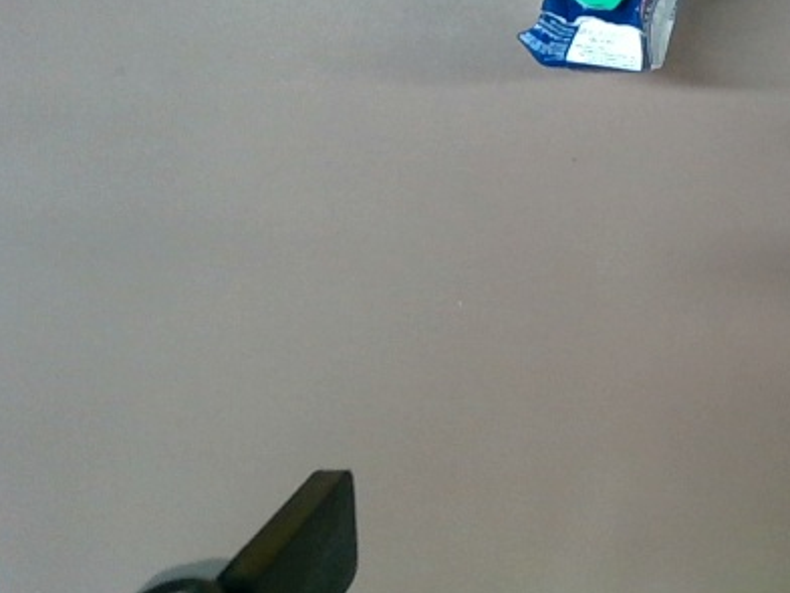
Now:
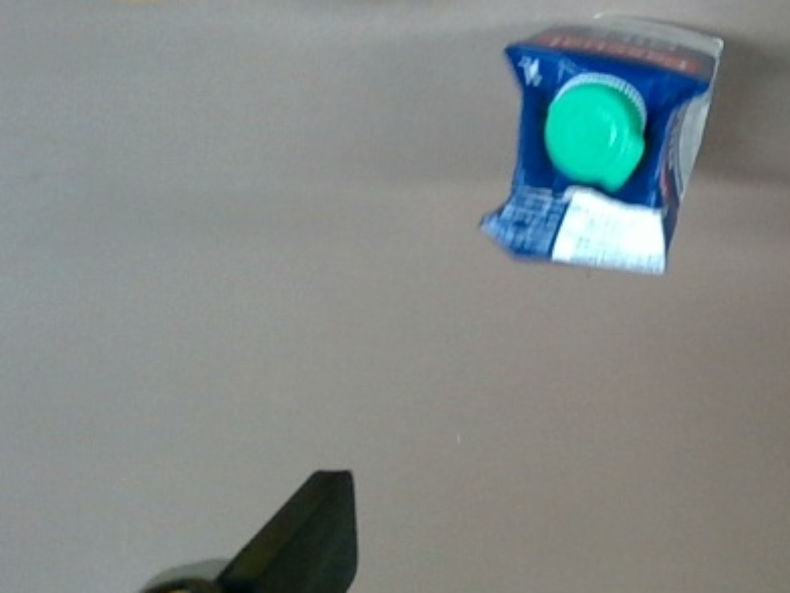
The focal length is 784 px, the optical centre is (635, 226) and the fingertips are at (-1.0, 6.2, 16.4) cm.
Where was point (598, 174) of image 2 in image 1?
[599, 2]
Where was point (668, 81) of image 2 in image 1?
out of view
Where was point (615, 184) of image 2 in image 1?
[610, 7]
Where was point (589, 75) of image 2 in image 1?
out of view
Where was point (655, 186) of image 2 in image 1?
[637, 14]
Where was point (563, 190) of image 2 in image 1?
[574, 19]
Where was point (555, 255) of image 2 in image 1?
[568, 59]
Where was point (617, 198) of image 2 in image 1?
[611, 21]
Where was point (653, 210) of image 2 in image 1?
[635, 29]
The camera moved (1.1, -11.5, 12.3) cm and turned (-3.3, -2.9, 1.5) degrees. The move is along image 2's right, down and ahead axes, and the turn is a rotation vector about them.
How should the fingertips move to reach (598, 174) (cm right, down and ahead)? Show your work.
Match in image 1: (599, 2)
Lens distortion: small
Corrected for the turn = (599, 2) rotated by (3.3, 2.9, -1.5) degrees = (632, -47)
Disparity in y = -47 − 174 = -221 px
Pixels from centre = -47 − 226 = -273 px
Depth = (focal length × move down − pixels from centre × move ahead) ÷ disparity = (784 × (-11.5) − (-273) × 12.3) ÷ (-221) = (-9016 − (-3357.9)) ÷ (-221) = -5658.1 ÷ (-221) = 25.6 cm
Right of the camera = (x − centre x) × depth ÷ focal length = (598 − 635) × 25.6 ÷ 784 = -1.2 cm
Down from the camera = (y − centre y) × depth ÷ focal length = (174 − 226) × 25.6 ÷ 784 = -1.7 cm
Offset = (right, down, depth) − fingertips = (-1.2, -1.7, 25.6) − (-1.0, 6.2, 16.4) = (-0.2, -7.9, 9.2) cm
Would closing now pinch that exact spot? no
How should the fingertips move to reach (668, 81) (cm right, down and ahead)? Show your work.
Match in image 1: out of view, so can't triangulate
Depth ≈ 26.1 cm
Right of the camera = (x − centre x) × depth ÷ focal length = (668 − 635) × 26.1 ÷ 784 = 1.1 cm
Down from the camera = (y − centre y) × depth ÷ focal length = (81 − 226) × 26.1 ÷ 784 = -4.8 cm
Offset = (right, down, depth) − fingertips = (1.1, -4.8, 26.1) − (-1.0, 6.2, 16.4) = (2.1, -11.0, 9.7) cm
Would closing now pinch that exact spot? no
